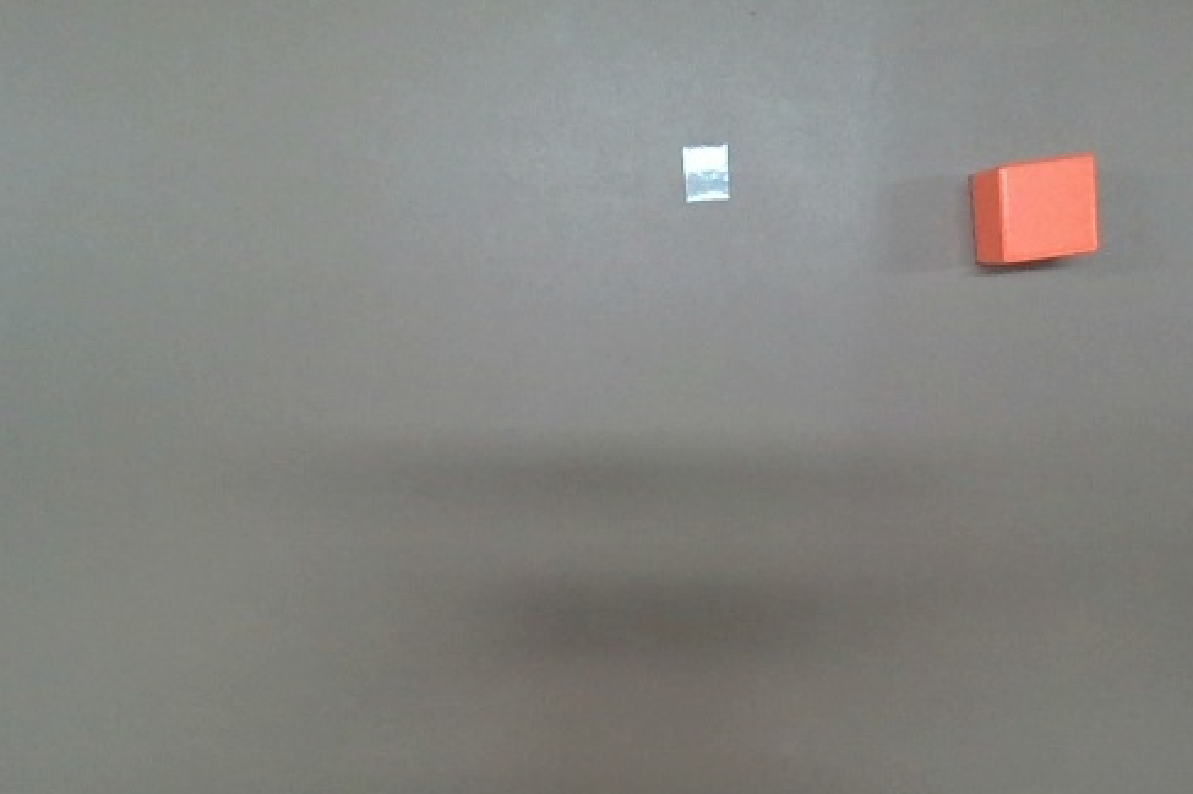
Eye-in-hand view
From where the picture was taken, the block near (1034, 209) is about 483 mm away.
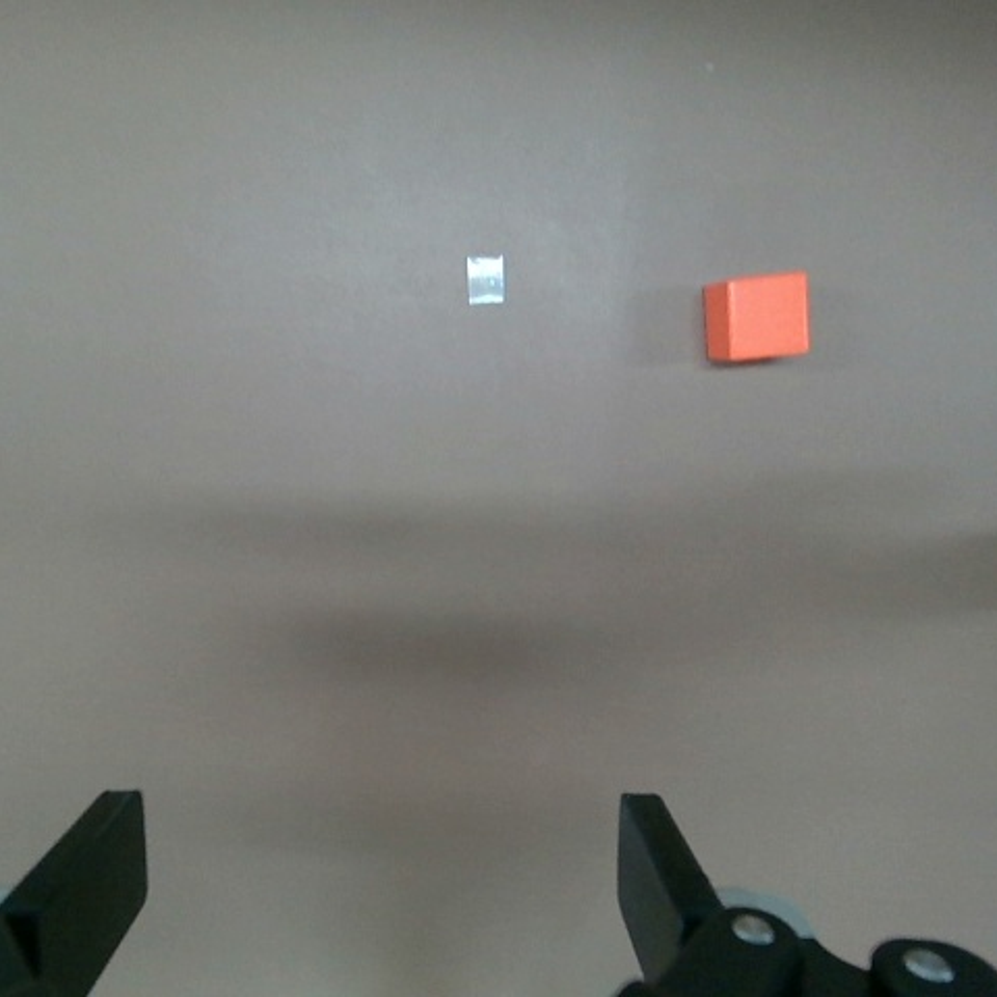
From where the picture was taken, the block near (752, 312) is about 497 mm away.
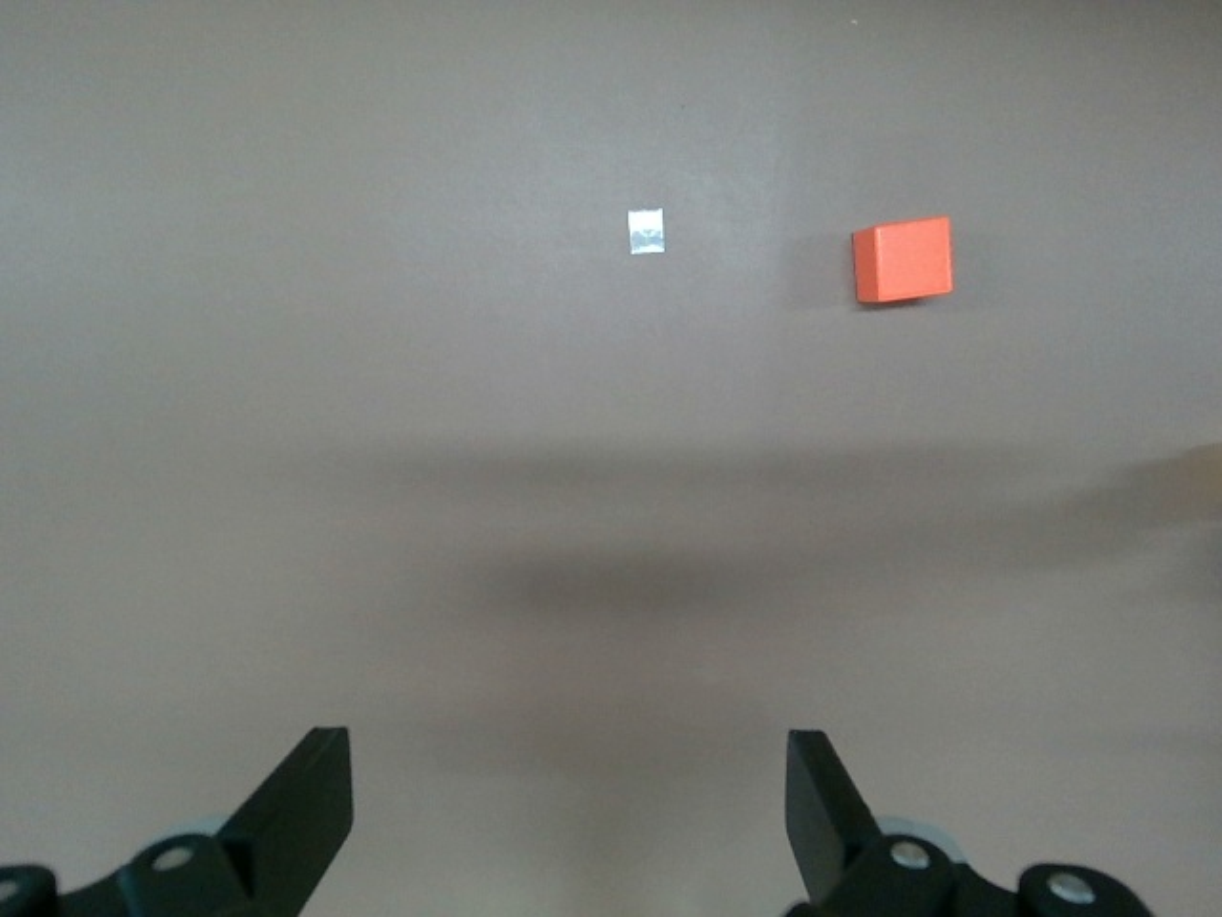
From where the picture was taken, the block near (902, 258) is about 483 mm away.
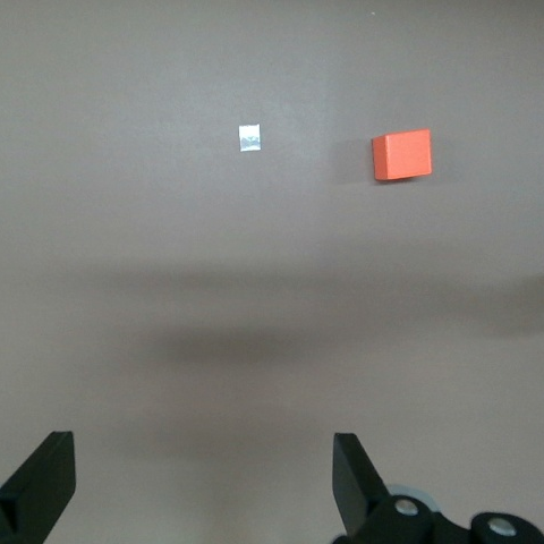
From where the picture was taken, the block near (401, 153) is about 482 mm away.
